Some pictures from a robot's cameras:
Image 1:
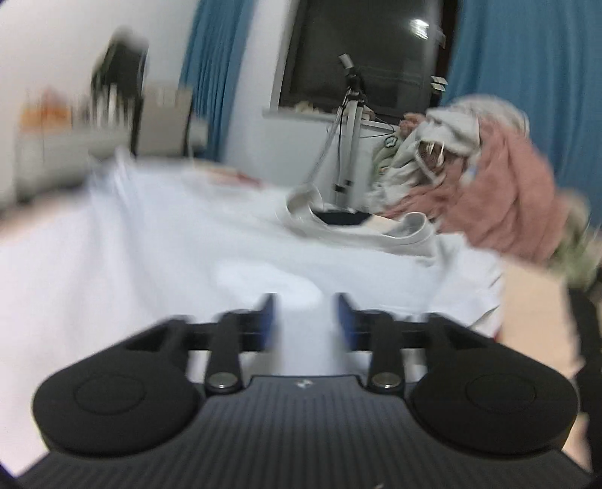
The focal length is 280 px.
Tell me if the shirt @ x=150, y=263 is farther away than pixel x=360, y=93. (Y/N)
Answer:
N
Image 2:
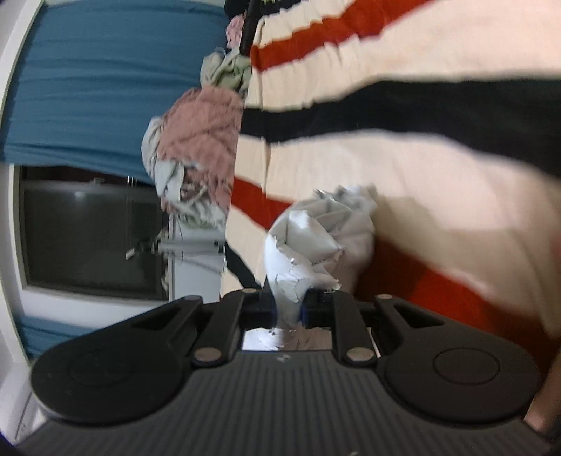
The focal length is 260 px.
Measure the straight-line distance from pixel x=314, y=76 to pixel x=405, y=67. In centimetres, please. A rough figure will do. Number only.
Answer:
22
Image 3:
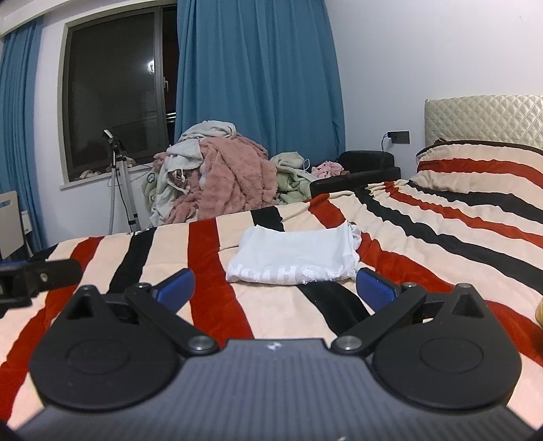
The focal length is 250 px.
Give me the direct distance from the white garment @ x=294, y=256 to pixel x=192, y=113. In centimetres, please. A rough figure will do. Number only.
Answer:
152
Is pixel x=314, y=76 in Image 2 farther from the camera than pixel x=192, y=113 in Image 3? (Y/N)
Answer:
N
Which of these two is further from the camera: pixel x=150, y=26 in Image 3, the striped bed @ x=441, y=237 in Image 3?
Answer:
pixel x=150, y=26 in Image 3
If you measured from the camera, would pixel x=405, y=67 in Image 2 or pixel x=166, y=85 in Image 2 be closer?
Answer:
pixel x=405, y=67 in Image 2
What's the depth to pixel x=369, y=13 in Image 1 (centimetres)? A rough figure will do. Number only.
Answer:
126
